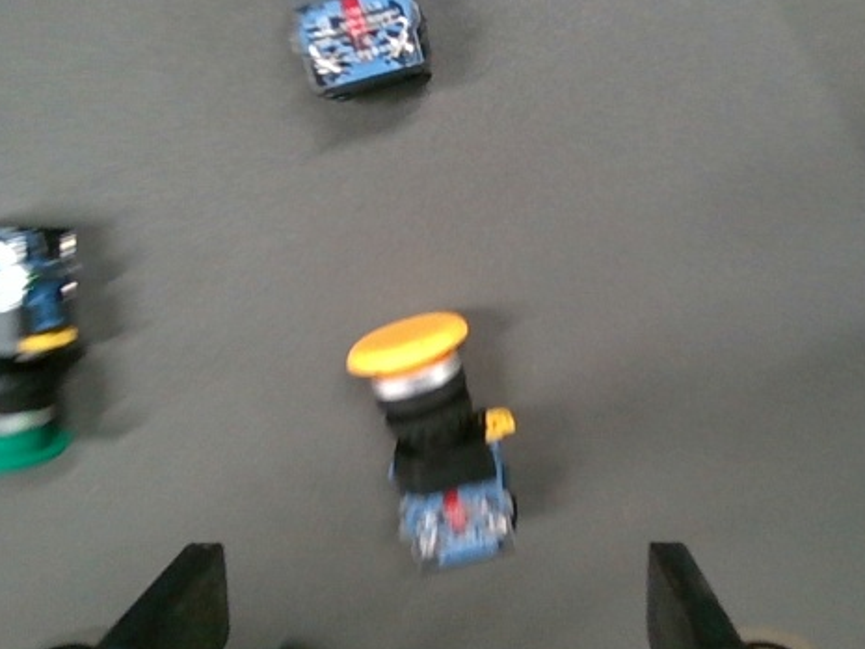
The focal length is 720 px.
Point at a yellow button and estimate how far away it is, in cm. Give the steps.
Pixel: (417, 341)
Edge pixels: (346, 365), (466, 325)
Size in the image = sqrt((466 - 346)^2 + (365 - 325)^2) = 126 px
True size ≈ 3.9 cm
Distance = focal length * true size / size in the image = 720 * 3.9 / 126 = 22.3 cm
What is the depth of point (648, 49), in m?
0.228
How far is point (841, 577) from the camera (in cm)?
26.2
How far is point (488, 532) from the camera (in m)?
0.233
